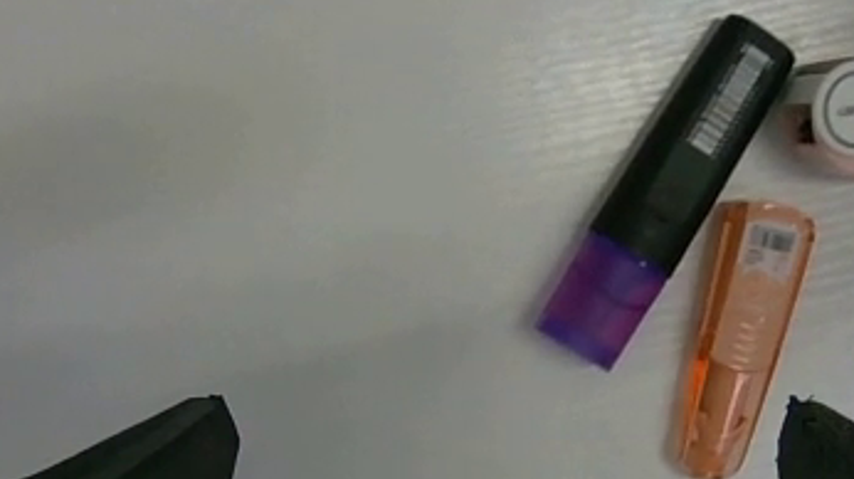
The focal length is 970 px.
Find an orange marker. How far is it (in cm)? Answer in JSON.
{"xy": [763, 240], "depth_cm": 27.5}
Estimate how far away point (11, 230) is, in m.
0.257
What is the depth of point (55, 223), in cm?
25.8
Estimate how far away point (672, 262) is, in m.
0.272
